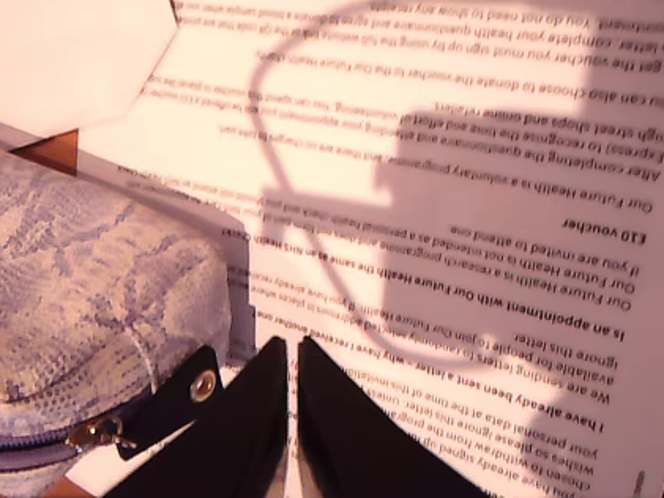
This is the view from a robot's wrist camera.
Question: Camera distance of pixel column 399, row 379?
(a) 219 millimetres
(b) 384 millimetres
Answer: (a)

Question: Which is the more distant of pixel column 96, row 111 and pixel column 5, row 470?
(a) pixel column 96, row 111
(b) pixel column 5, row 470
Answer: (a)

Question: Is pixel column 469, row 109 nearer to the camera than pixel column 152, row 471, or the other way round?
(a) pixel column 469, row 109
(b) pixel column 152, row 471
Answer: (b)

Question: What is the direct line distance between pixel column 399, row 379 and pixel column 469, row 109?
(a) 82 millimetres
(b) 43 millimetres
Answer: (a)

Question: What's the depth of pixel column 529, row 226 in this frame?
(a) 195 millimetres
(b) 286 millimetres
Answer: (a)

